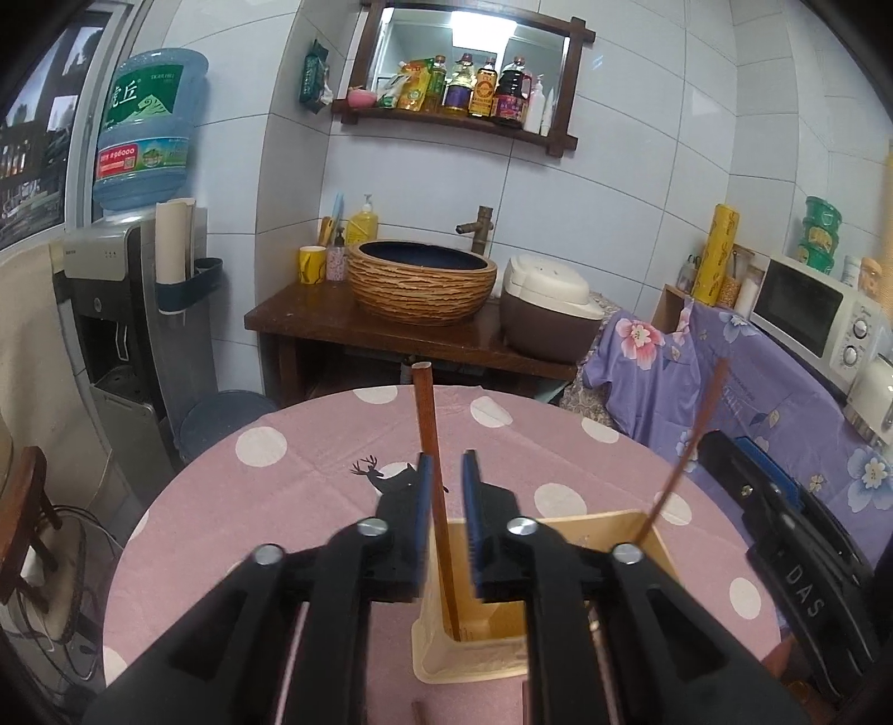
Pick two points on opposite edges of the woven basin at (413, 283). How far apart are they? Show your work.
True size ≈ 33.3 cm
Edge pixels: (349, 273), (489, 294)
Apparent size = √((489 - 349)² + (294 - 273)²) = 142 px
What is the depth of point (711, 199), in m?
0.901
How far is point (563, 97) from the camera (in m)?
0.771
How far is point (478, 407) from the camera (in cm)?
52.7
